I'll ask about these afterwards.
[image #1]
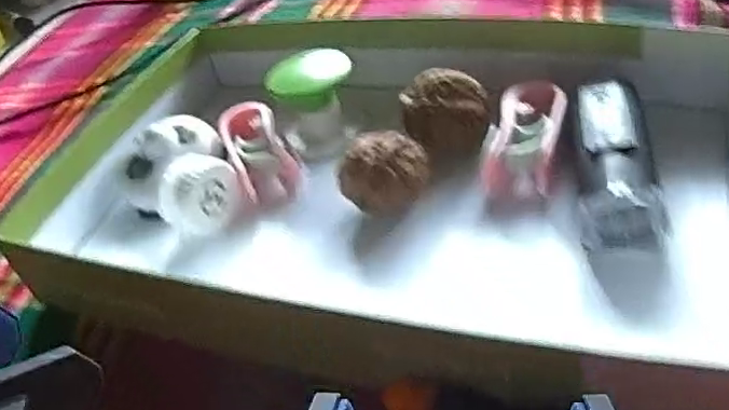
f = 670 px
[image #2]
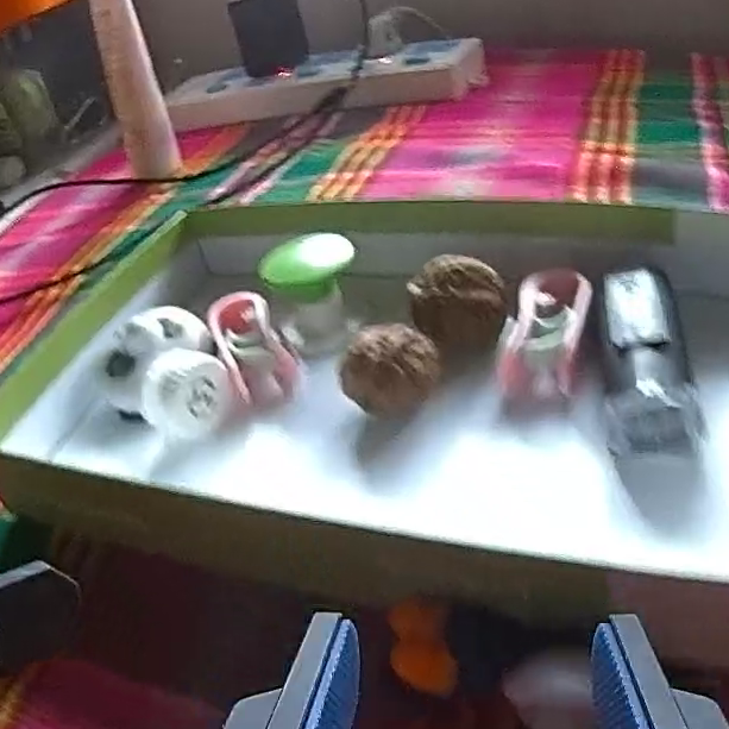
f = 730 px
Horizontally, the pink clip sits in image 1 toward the right.
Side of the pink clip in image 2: right.
